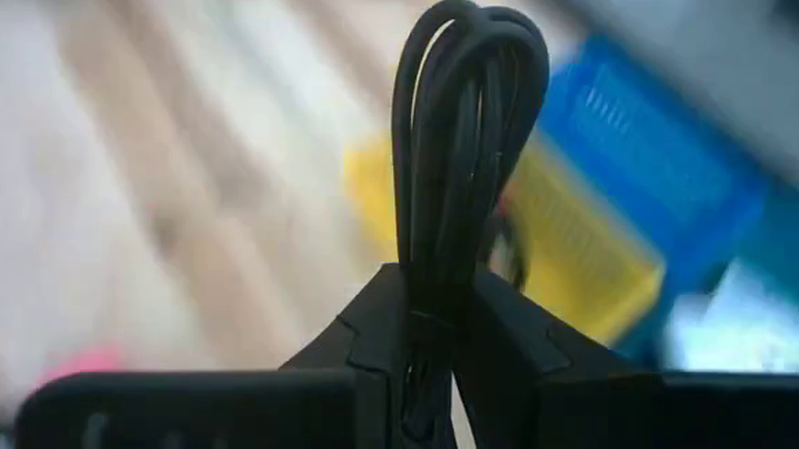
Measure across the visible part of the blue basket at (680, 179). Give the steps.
Actual size ≈ 16.3 cm
Edges: (557, 76), (731, 250)
Apparent size = √((731 - 557)² + (250 - 76)²) = 246 px
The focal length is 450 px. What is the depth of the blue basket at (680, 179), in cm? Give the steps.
Distance = focal length · actual size / apparent size = 450 · 16.3 / 246 = 29.8 cm
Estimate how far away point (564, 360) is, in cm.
6.2
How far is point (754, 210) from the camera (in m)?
0.265
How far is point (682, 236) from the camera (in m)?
0.308
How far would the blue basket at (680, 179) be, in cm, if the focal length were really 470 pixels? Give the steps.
Distance = focal length · actual size / apparent size = 470 · 16.3 / 246 = 31.1 cm
